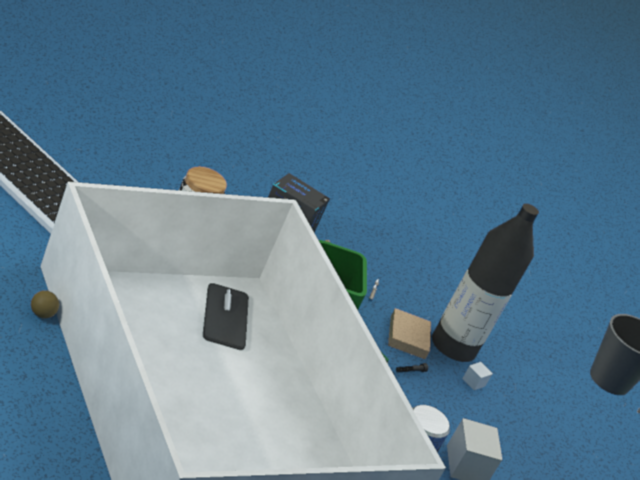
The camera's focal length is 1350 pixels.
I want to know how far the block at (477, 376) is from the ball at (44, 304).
Approximately 0.75 meters.
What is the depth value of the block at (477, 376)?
About 2.31 meters.
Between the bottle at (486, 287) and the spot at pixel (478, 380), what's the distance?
Estimated: 0.16 meters.
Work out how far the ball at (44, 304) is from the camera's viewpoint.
2.04 meters from the camera.
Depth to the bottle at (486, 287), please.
Its depth is about 2.29 meters.
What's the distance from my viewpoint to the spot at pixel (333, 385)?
2.11 meters, roughly.
